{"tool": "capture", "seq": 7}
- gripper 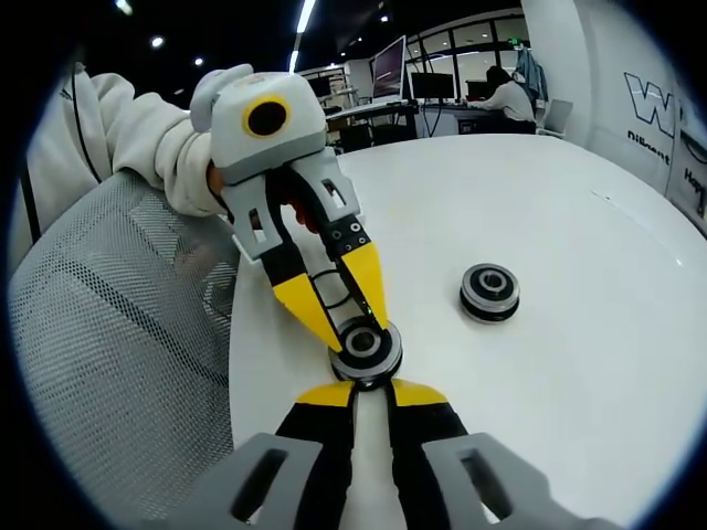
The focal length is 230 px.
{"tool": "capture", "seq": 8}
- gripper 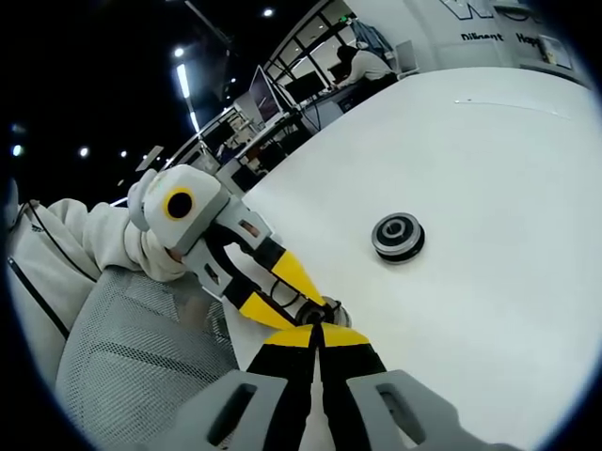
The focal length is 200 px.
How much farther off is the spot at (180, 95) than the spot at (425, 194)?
2.467 metres

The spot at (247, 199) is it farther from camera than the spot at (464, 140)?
yes

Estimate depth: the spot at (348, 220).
0.221 metres

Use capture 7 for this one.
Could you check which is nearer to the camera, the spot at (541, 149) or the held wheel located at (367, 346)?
the held wheel located at (367, 346)

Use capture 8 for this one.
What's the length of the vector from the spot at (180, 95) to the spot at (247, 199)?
4.169 metres

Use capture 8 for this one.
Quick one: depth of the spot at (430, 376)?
0.076 metres

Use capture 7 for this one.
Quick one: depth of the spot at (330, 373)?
0.131 metres

